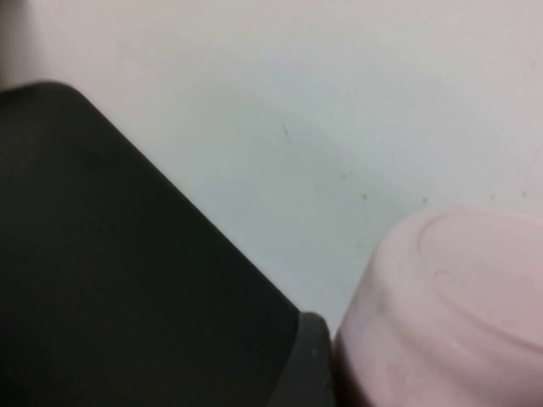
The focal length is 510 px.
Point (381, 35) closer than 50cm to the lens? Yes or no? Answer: yes
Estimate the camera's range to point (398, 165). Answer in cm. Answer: 27.3cm from the camera.
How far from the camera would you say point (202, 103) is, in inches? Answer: That's 14.0in.
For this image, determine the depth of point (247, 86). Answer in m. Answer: It's 0.321m away.
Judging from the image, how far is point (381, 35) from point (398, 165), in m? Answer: About 0.067m apart.
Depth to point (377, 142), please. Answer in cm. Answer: 27.5cm.
